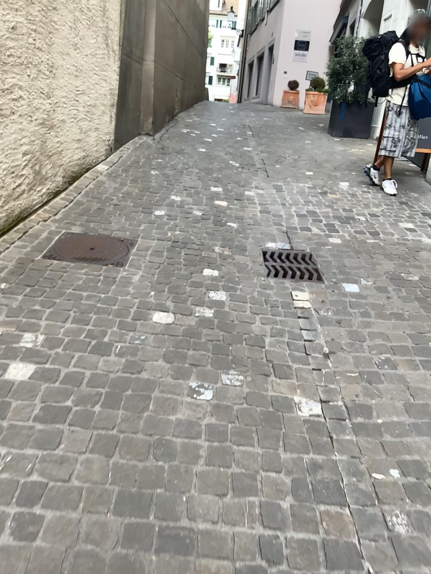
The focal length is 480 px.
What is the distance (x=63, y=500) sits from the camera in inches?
55.8

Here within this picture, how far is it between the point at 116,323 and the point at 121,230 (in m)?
1.30

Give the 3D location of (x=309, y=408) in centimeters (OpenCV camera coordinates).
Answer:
(38, 52, 195)

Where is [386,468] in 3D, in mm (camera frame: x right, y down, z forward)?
(605, 664, 1698)

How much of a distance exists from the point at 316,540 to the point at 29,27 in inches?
131

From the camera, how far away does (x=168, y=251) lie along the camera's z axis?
127 inches

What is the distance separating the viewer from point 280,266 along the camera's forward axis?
3197mm

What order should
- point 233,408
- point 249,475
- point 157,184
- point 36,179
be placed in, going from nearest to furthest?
point 249,475, point 233,408, point 36,179, point 157,184

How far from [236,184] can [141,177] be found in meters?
0.96

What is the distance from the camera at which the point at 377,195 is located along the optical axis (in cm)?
494

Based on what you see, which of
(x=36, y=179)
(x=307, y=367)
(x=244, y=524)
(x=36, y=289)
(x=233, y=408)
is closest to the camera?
(x=244, y=524)

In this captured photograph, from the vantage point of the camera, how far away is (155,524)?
1.39 m

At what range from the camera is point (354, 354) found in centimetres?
233

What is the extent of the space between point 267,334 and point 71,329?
945mm

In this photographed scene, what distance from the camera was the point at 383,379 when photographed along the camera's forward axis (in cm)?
216

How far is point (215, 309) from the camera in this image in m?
2.57

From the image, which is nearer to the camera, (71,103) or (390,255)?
(390,255)

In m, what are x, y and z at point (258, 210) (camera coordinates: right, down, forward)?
(0.38, -0.61, 4.20)

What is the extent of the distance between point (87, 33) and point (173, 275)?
2.74 meters

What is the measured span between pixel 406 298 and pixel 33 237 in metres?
2.40

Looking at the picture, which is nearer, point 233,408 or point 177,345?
point 233,408

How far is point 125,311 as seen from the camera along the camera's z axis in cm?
245

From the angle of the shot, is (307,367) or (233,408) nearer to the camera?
(233,408)
